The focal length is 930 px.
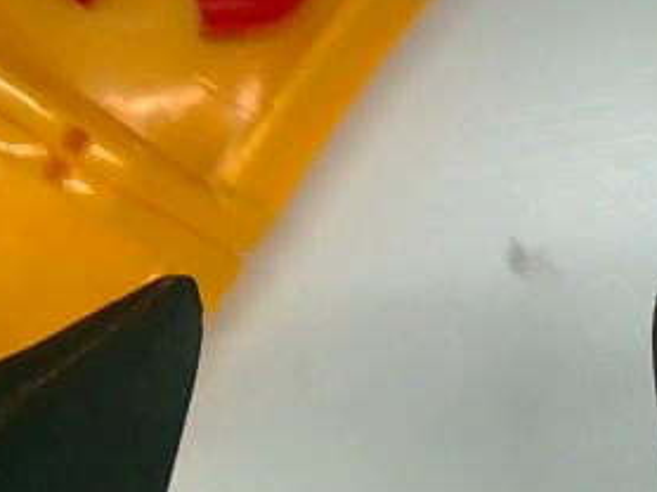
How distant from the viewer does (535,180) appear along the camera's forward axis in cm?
33.9

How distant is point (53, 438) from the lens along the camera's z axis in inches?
4.07

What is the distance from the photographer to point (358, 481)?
0.344 meters

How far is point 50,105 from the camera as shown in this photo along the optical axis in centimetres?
25.6

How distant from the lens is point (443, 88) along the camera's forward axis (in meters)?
0.336

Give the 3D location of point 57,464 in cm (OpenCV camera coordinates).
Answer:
(-2.9, 2.3, 10.5)

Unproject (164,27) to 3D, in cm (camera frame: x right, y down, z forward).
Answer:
(-5.6, -7.6, 32.7)

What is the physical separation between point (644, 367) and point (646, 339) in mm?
11

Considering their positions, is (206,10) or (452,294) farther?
(452,294)

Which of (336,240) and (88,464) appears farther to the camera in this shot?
(336,240)

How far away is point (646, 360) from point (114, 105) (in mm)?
216

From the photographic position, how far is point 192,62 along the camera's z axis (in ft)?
1.075

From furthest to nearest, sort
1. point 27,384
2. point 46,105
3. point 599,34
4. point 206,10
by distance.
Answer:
point 599,34, point 206,10, point 46,105, point 27,384

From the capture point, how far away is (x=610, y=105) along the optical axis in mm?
338

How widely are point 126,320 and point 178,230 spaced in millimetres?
152

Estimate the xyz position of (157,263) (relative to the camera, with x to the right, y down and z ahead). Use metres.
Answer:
(-0.049, 0.005, 0.281)

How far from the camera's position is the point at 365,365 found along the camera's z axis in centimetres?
34.1

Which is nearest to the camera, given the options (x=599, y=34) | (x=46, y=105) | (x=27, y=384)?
(x=27, y=384)

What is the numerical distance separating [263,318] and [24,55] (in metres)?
0.122

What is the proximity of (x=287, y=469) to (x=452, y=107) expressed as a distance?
144 millimetres

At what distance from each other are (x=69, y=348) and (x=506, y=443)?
0.256 metres

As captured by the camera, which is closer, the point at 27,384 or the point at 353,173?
the point at 27,384

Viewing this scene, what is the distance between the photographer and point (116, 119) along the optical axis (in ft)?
1.079
